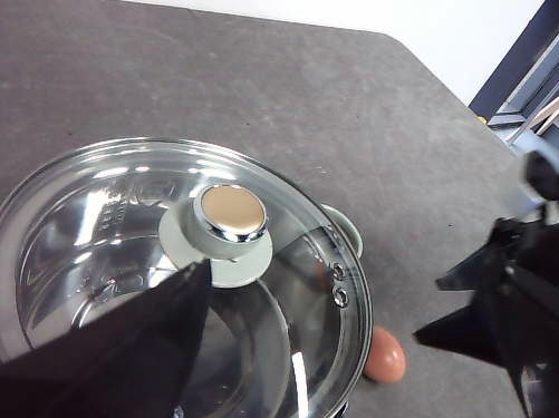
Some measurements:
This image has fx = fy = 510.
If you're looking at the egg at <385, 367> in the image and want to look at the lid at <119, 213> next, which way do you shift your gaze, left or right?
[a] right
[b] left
b

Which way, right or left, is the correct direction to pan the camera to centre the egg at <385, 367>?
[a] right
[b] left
a

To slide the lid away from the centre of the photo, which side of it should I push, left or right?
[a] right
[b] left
a

